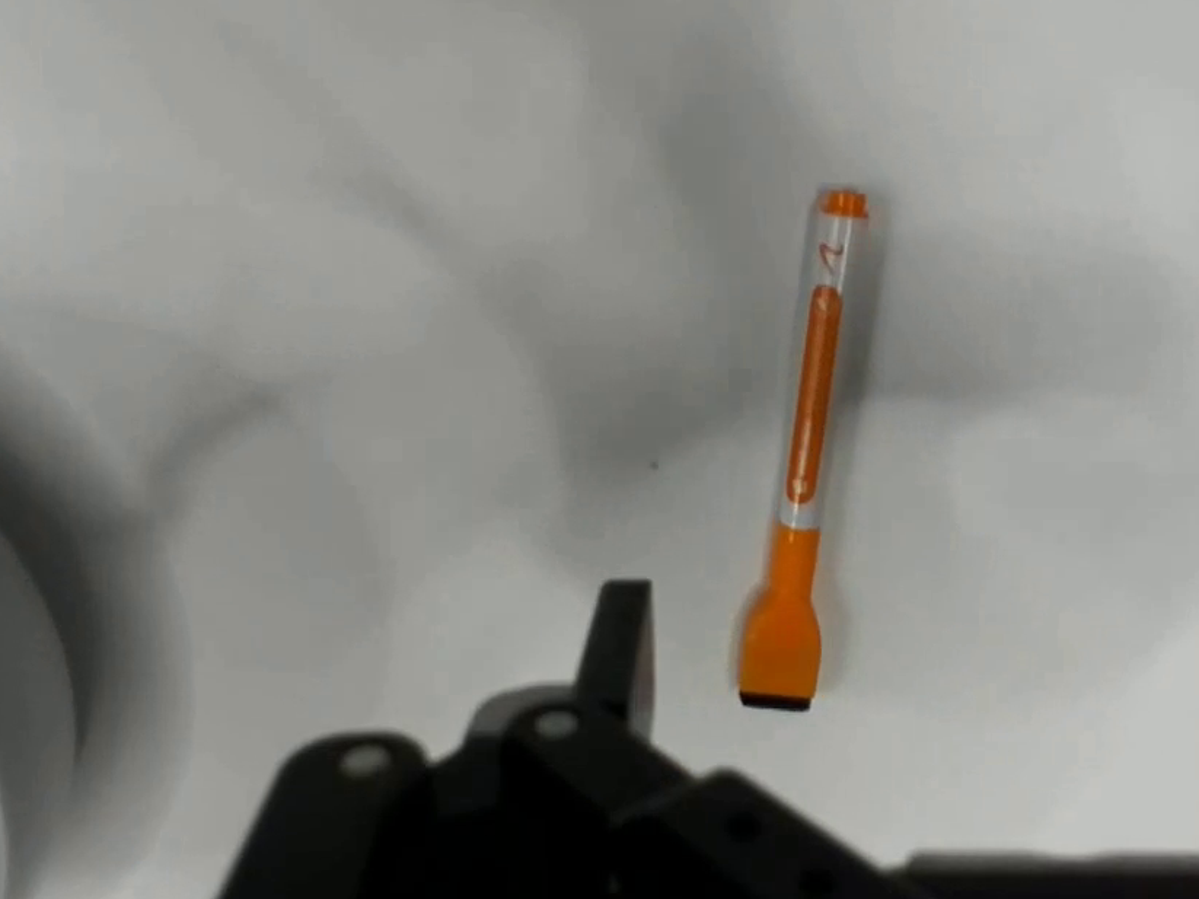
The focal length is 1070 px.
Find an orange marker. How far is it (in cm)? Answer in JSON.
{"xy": [783, 622], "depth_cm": 24.9}
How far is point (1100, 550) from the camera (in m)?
0.26
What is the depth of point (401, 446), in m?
0.24
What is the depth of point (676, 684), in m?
0.27
